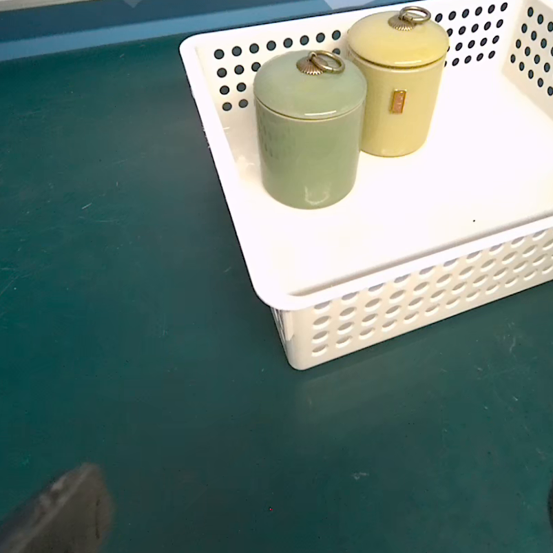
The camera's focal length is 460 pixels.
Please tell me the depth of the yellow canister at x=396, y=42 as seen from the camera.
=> 0.344 metres.
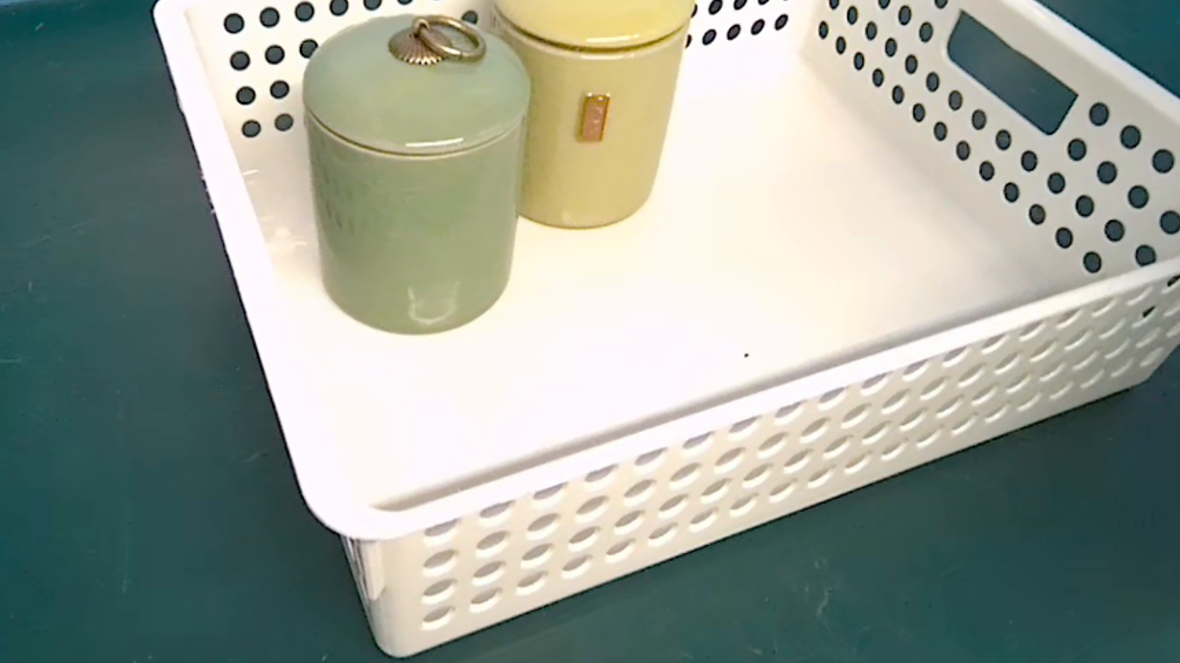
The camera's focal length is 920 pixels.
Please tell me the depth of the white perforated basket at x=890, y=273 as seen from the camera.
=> 0.381 metres.
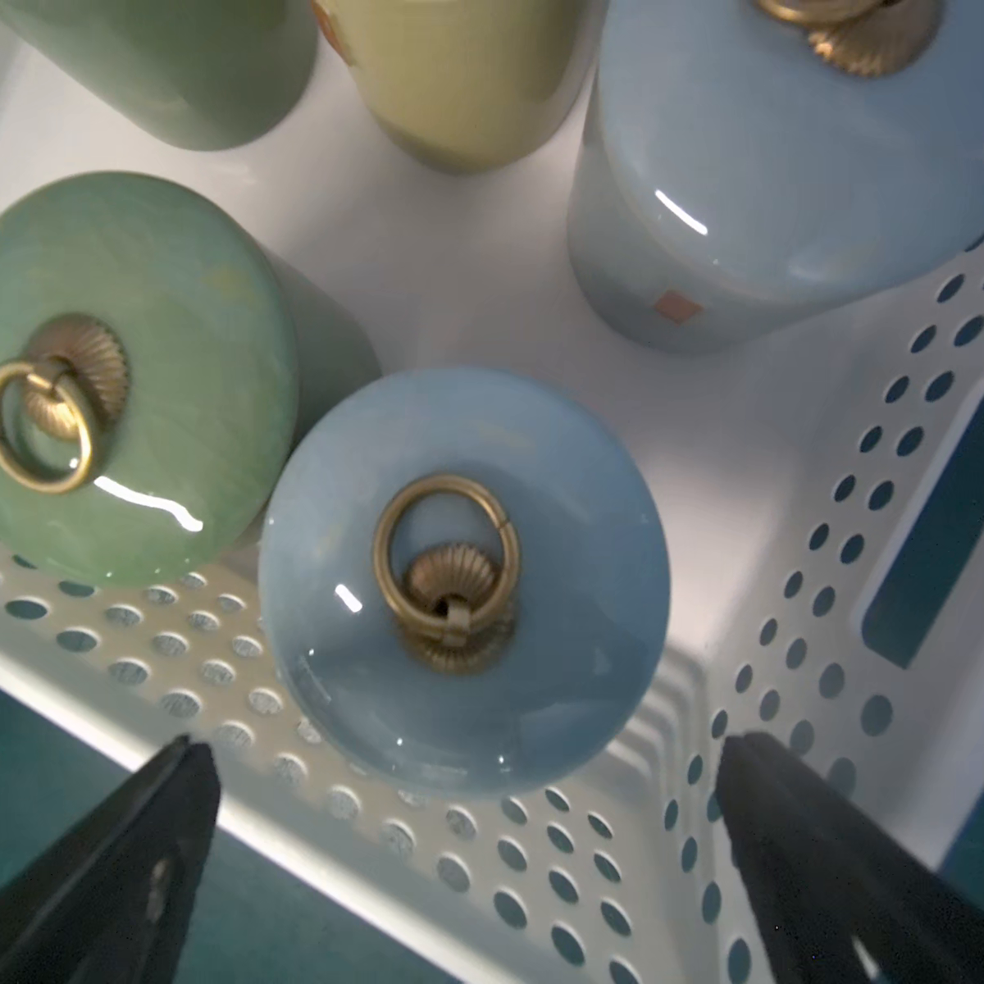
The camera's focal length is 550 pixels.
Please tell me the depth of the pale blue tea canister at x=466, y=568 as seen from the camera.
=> 0.090 metres.
